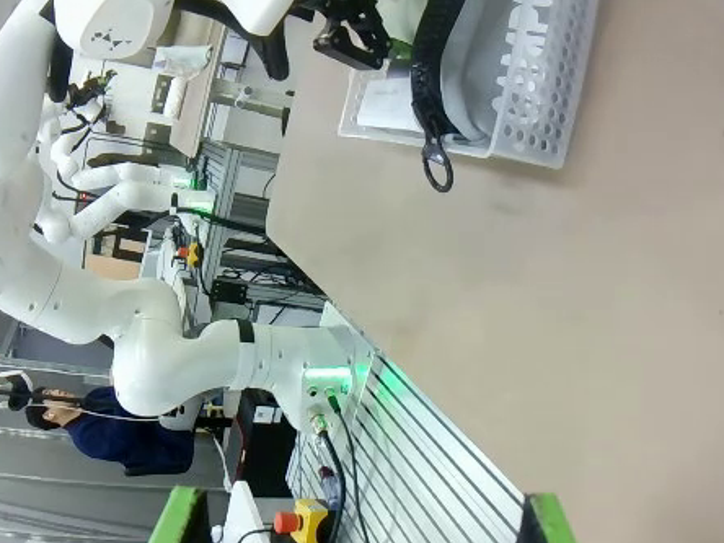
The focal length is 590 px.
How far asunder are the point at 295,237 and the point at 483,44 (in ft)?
1.829

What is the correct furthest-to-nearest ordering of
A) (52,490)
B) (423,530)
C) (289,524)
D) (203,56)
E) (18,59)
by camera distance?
(52,490) > (203,56) > (289,524) > (423,530) > (18,59)

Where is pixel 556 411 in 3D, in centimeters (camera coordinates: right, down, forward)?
(13.6, 9.5, 38.4)

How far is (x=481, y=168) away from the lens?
0.510 meters

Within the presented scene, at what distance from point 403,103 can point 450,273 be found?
15.6 cm

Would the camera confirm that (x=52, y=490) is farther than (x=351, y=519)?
Yes

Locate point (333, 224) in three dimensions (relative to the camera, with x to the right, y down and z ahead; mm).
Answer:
(-38, -65, 799)

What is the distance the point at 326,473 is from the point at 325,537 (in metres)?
0.114

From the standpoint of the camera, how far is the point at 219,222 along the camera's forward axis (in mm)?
2015

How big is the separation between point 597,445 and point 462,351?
0.553 feet

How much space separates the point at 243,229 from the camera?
2.091m

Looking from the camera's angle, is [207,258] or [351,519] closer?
[351,519]

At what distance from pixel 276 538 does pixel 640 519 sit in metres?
0.825

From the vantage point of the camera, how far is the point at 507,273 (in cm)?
45.8

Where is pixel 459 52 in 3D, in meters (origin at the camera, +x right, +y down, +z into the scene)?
(0.074, -0.165, 0.422)

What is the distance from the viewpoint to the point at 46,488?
314.9cm

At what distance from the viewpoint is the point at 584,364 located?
1.216ft

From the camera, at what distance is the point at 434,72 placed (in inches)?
16.31

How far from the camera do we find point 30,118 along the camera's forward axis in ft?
1.500

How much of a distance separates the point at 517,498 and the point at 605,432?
10.49 inches

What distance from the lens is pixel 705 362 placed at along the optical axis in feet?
0.940

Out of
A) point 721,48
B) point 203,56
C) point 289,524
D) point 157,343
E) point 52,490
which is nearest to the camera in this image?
point 721,48

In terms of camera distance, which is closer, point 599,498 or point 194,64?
point 599,498
